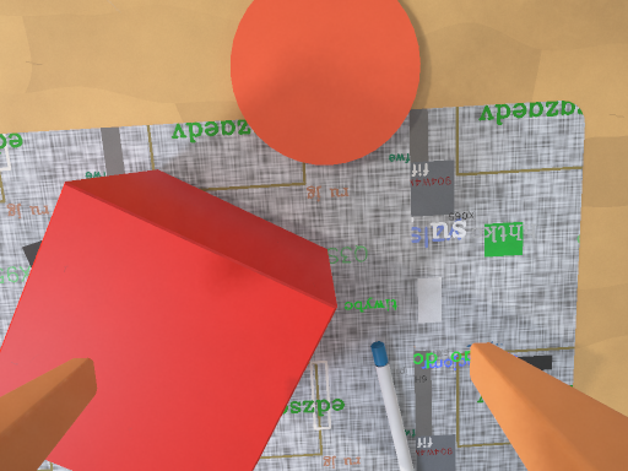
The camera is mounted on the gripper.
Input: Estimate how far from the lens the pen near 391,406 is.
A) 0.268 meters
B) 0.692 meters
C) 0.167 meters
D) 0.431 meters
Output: A) 0.268 meters
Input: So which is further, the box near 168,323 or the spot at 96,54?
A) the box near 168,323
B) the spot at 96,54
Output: B) the spot at 96,54
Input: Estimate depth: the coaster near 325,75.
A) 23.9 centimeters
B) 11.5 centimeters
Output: A) 23.9 centimeters
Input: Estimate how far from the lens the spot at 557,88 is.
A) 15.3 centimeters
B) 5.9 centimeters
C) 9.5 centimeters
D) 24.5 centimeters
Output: D) 24.5 centimeters
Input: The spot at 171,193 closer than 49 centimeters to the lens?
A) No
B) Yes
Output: B) Yes
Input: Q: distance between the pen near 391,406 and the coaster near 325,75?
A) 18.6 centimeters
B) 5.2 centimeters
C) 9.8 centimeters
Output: A) 18.6 centimeters
